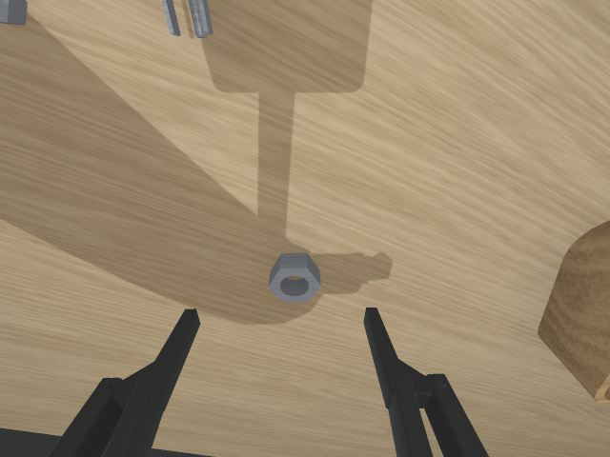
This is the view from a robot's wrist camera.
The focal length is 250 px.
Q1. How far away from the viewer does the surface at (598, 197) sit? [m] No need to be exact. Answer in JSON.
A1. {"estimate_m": 0.16}

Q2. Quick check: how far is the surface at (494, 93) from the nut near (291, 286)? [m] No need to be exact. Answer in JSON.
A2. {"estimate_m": 0.17}

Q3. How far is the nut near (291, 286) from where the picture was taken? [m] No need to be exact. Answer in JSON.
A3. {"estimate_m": 0.19}

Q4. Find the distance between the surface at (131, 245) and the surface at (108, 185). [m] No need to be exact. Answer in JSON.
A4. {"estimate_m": 0.04}

